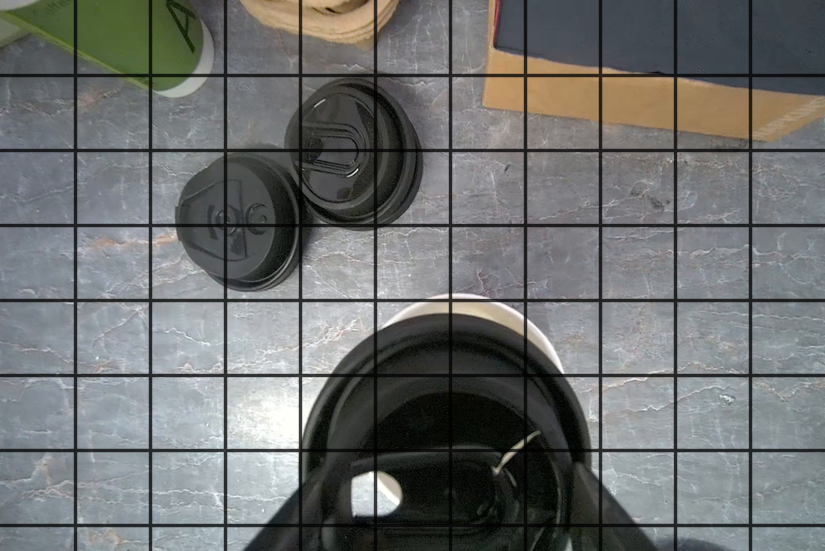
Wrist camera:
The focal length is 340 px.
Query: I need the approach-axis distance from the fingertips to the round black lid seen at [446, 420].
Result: 0.5 cm more.
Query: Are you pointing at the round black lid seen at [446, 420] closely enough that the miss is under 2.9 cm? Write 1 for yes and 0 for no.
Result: 1
